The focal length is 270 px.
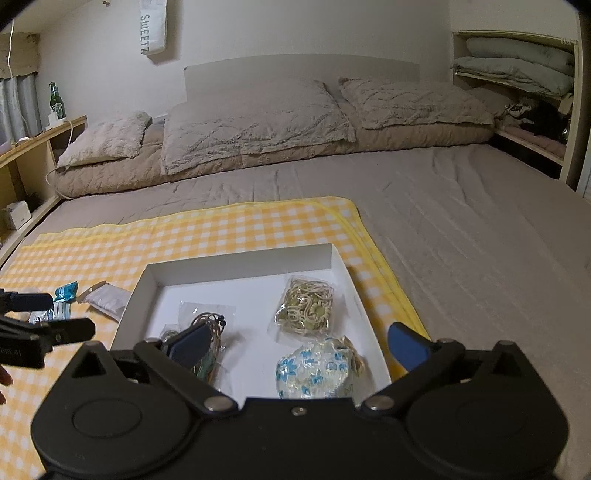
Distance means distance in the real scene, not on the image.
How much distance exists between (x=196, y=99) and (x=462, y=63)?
1.328m

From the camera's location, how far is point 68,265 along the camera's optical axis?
1.605 ft

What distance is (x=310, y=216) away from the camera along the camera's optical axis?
59.6 cm

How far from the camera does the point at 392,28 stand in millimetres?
958

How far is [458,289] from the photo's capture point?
394 mm

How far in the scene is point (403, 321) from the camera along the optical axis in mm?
355

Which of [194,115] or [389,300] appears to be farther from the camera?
[194,115]

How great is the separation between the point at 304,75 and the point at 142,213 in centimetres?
94.1

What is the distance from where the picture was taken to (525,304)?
1.119 feet

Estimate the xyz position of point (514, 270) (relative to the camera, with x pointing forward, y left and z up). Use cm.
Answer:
(40.7, -40.4, -2.5)

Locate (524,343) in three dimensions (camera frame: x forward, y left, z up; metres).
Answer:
(0.284, -0.321, -0.125)

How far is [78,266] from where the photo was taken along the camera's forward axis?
49.3cm

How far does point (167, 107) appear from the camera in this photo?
1034 millimetres

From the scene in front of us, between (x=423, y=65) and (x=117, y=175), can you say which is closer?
(x=117, y=175)

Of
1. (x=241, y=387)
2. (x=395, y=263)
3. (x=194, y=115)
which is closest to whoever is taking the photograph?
(x=241, y=387)

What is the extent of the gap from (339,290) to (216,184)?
1.867 ft

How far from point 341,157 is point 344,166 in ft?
0.304

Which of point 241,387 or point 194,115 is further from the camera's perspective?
point 194,115

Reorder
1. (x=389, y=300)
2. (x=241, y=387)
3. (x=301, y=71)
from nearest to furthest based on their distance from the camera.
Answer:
1. (x=241, y=387)
2. (x=389, y=300)
3. (x=301, y=71)

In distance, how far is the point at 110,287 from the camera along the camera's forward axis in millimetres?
415

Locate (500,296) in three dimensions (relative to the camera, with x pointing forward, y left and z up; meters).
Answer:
(0.366, -0.330, -0.066)

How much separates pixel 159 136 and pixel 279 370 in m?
1.015

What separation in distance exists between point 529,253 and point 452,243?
18.8cm
